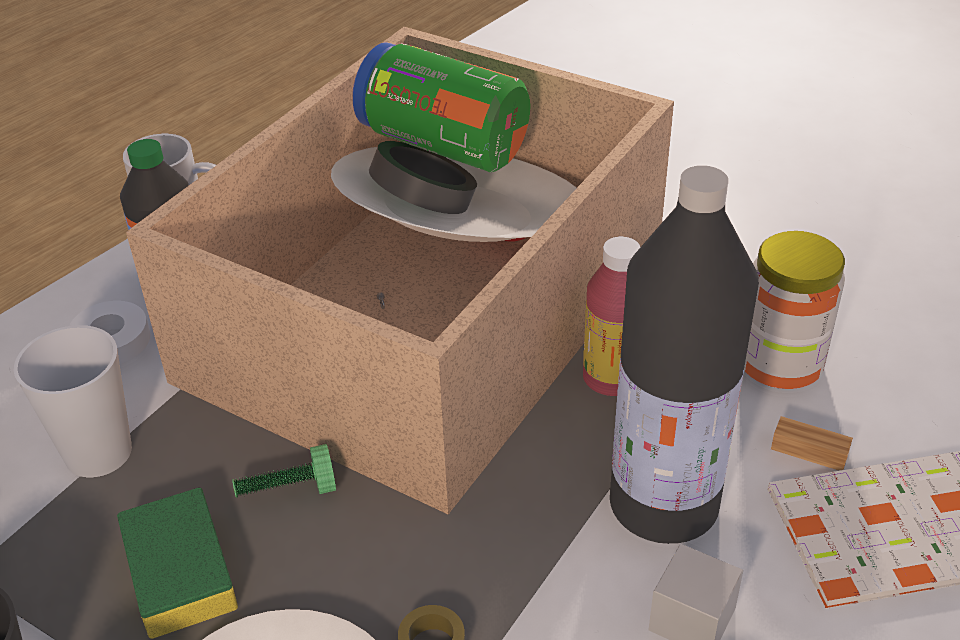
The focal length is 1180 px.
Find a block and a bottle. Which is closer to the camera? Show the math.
Block: at (811, 443), depth ≈ 96.5 cm
Bottle: at (681, 365), depth ≈ 79.0 cm
Depths: 79.0 < 96.5
Closer to the camera: bottle
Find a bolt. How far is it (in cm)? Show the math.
Location: (293, 475)
Endpoints: (233, 486), (331, 467)
Span in pixels = √((331 − 233)² + (486 − 467)²) = 100 px
True span ≈ 7.9 cm
Depth = focal length × true span / span in pixels = 1180 × 7.9 / 100 = 93.2 cm
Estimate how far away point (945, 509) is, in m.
0.924
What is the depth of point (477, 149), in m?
1.052
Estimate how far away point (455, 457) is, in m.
0.915
